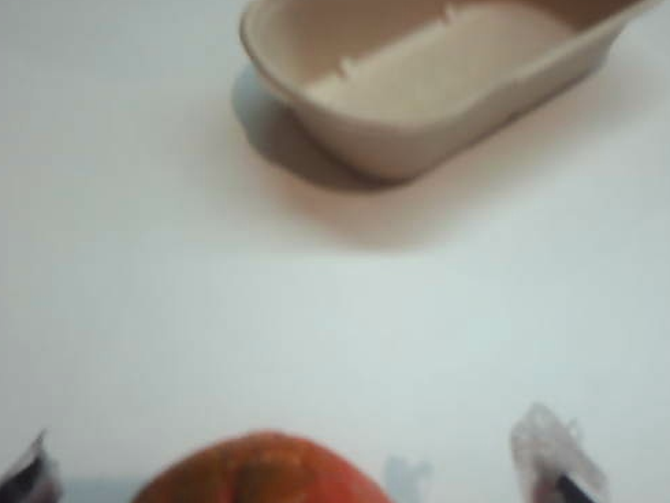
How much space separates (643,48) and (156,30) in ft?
0.84

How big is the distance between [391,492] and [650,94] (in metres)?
0.22

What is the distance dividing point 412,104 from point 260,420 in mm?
165

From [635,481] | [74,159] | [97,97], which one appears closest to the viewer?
[635,481]

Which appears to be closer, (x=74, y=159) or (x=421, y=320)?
(x=421, y=320)

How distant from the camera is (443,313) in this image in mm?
224

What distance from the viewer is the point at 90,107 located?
301mm

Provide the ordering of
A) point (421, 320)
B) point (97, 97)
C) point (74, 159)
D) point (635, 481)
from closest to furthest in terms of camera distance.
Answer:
point (635, 481) → point (421, 320) → point (74, 159) → point (97, 97)

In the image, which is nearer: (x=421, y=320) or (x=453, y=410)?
(x=453, y=410)

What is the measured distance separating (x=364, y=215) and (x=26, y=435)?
14.2cm

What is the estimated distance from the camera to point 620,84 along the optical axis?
29.6 cm

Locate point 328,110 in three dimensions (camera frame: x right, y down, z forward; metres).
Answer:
(-0.002, -0.051, 0.221)

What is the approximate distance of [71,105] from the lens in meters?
0.30

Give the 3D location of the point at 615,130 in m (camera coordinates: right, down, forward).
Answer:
(0.127, -0.055, 0.277)

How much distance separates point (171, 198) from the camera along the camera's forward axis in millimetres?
263

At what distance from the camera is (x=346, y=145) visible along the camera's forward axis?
0.794 feet

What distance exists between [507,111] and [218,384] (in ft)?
0.54

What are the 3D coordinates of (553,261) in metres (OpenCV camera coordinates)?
(0.083, 0.004, 0.235)

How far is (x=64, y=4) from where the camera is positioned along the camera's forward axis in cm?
35.6

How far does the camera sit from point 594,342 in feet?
0.70

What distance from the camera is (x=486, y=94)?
0.22 m

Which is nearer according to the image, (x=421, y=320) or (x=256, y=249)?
(x=421, y=320)

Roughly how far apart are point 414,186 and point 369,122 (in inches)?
2.03
